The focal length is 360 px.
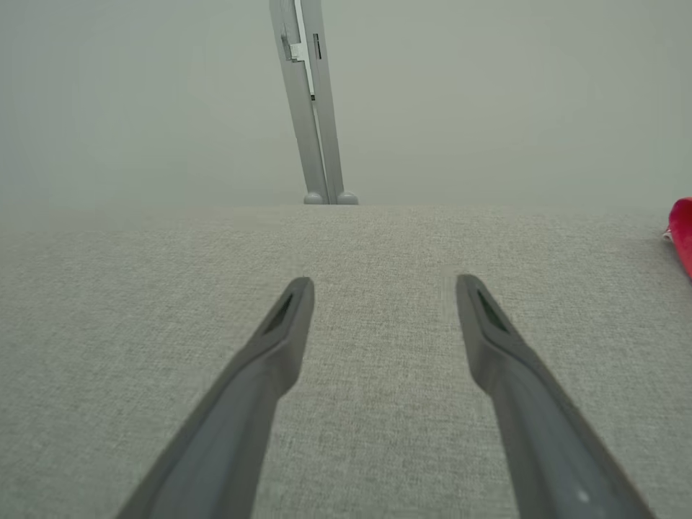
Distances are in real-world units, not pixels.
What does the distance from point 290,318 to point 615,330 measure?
179 millimetres

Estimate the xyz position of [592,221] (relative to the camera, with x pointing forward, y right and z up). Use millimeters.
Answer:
(276, 202, 31)

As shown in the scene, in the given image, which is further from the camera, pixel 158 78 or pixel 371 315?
pixel 158 78

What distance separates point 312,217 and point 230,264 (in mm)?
95

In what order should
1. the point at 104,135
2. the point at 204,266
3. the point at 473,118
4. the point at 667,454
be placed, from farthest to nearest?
the point at 104,135 > the point at 473,118 > the point at 204,266 > the point at 667,454

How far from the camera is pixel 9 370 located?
20.6 centimetres

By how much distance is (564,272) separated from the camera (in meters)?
0.220

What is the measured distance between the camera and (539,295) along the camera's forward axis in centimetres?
20.4

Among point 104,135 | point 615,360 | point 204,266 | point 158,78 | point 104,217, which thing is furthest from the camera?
point 104,135

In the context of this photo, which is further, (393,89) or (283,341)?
(393,89)

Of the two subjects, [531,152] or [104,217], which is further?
[531,152]

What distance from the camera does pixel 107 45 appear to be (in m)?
0.614

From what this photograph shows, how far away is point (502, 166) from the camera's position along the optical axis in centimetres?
59.0

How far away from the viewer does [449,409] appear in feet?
0.499

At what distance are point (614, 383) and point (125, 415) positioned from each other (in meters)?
0.225

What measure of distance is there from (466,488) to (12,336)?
0.274 meters

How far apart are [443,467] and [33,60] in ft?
2.983

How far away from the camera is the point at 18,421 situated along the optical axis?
176 millimetres

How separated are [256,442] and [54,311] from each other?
0.821 feet

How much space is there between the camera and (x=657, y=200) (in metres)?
0.563

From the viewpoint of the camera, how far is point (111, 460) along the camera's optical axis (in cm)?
15.4

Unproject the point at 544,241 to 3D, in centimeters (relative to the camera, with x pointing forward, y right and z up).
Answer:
(25.5, 14.8, 1.3)

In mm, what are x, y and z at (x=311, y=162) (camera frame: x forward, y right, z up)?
(665, -63, 179)
